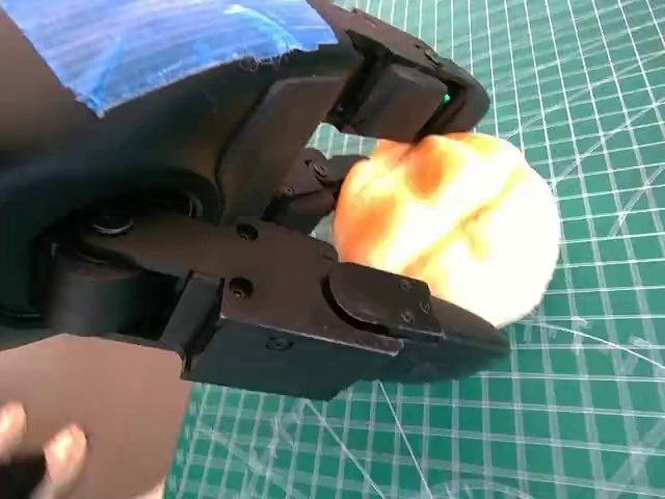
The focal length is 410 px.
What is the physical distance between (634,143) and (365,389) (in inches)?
5.27

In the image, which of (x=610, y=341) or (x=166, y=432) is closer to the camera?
(x=610, y=341)

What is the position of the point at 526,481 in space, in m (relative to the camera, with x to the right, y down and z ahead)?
(0.055, 0.065, 0.114)

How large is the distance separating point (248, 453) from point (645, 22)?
0.242 m

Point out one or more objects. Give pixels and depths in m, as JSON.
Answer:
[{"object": "roll", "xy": [448, 222], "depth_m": 0.115}]

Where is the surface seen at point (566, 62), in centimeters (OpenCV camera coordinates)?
(10.6, -8.5, 18.1)

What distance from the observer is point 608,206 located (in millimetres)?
142

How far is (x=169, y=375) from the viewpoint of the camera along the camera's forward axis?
0.627 ft

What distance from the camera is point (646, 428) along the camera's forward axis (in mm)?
108

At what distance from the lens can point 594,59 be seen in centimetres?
17.5

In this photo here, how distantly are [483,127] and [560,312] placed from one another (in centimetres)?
9.3

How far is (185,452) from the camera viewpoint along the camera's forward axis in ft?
0.546

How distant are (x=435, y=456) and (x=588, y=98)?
0.502 ft

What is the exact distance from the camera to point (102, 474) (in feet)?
0.590

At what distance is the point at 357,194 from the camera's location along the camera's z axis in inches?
5.03

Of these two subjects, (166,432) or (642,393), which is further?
(166,432)

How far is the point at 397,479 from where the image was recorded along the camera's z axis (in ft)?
0.422
